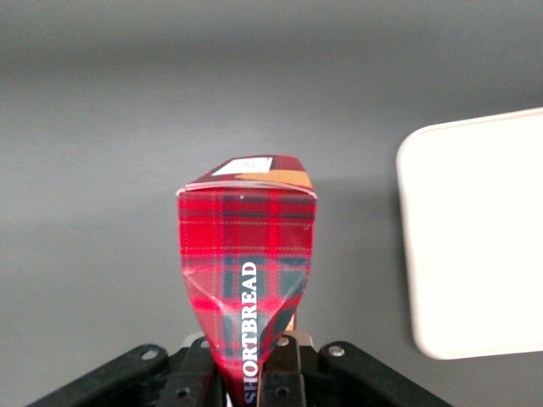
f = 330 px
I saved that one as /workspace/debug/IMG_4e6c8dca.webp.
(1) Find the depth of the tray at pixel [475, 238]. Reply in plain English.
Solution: About 36.5 centimeters from the camera.
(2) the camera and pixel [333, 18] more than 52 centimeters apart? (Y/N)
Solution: N.
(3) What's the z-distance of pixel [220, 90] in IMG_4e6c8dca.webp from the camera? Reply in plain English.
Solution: It's roughly 36.2 centimeters from the lens.
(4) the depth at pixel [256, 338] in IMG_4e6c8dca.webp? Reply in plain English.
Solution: That's 9.1 centimeters.
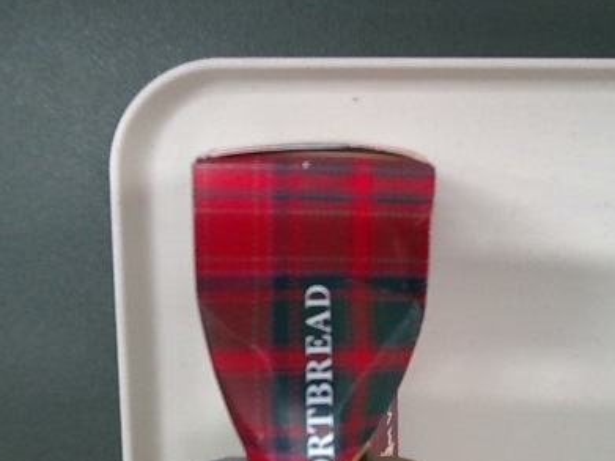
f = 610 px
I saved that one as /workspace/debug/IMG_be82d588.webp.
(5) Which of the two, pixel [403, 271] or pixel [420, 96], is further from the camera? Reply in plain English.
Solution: It's pixel [420, 96].
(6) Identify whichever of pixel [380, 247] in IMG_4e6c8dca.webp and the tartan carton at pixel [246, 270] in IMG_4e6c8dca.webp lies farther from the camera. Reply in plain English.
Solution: Looks like pixel [380, 247] in IMG_4e6c8dca.webp.
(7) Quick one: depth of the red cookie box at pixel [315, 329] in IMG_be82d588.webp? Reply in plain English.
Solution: Roughly 10.6 centimeters from the viewpoint.
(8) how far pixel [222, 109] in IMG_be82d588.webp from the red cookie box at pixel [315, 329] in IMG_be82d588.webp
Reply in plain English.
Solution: ~11.7 centimeters
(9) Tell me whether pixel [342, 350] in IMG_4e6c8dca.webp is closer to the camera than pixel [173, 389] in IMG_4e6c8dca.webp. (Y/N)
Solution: N.
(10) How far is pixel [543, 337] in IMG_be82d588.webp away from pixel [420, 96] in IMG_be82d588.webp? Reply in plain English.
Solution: About 9.4 centimeters, straight-line.
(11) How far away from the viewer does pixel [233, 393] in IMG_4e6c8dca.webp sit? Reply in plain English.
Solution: I'd say 9.5 centimeters.
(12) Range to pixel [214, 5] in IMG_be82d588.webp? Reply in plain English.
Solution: Close to 20.4 centimeters.
